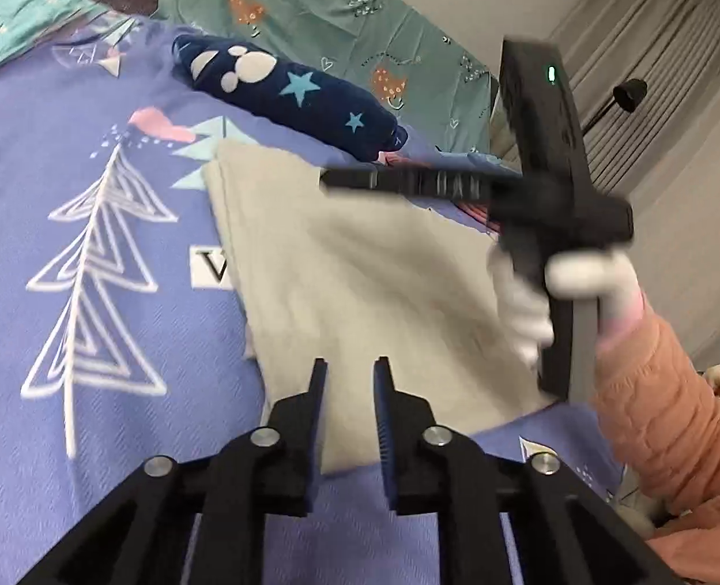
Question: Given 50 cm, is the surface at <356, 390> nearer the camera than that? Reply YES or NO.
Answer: YES.

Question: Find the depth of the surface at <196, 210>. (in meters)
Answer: 0.227 m.

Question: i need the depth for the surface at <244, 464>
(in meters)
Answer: 0.068 m.

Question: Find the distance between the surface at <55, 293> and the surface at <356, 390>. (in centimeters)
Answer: 18.0 cm.

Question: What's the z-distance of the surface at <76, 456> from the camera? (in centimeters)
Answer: 9.4 cm.

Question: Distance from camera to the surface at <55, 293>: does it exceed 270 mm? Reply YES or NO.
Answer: NO.

